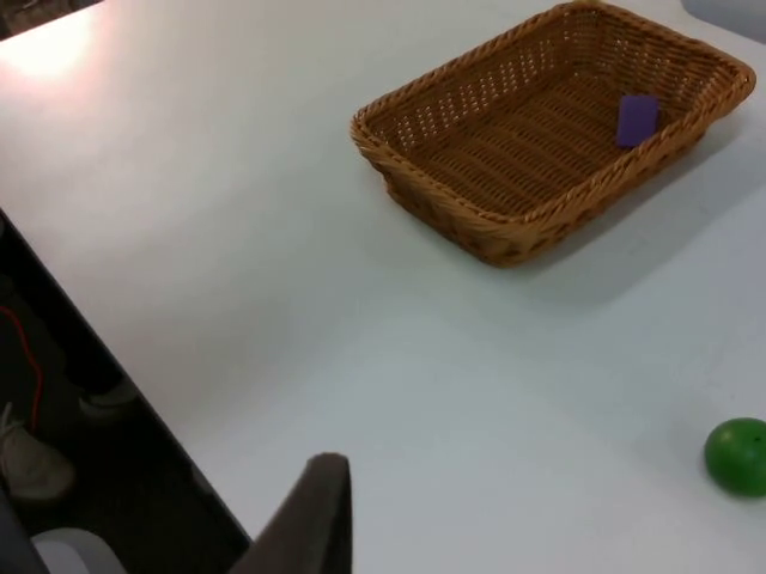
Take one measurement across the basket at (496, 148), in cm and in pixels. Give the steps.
Actual size: about 29.3 cm
Opposite edges: (402, 206), (707, 44)
Size in pixels = sqrt((707 - 402)^2 + (206 - 44)^2) = 345 px
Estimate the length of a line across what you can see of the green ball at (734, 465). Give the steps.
Actual size: about 4.1 cm
Opposite edges: (734, 419), (734, 493)
Size in pixels = 493 - 419 = 74 px
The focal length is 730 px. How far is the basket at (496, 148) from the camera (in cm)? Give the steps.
Distance = focal length * actual size / size in pixels = 730 * 29.3 / 345 = 62.0 cm
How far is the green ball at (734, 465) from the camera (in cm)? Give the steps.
Distance = focal length * actual size / size in pixels = 730 * 4.1 / 74 = 40.4 cm
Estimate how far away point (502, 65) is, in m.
0.657
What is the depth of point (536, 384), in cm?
48.0
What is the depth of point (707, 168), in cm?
61.0
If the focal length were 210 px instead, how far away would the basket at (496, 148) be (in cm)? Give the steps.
Distance = focal length * actual size / size in pixels = 210 * 29.3 / 345 = 17.8 cm
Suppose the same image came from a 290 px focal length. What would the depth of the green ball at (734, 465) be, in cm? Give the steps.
Distance = focal length * actual size / size in pixels = 290 * 4.1 / 74 = 16.1 cm
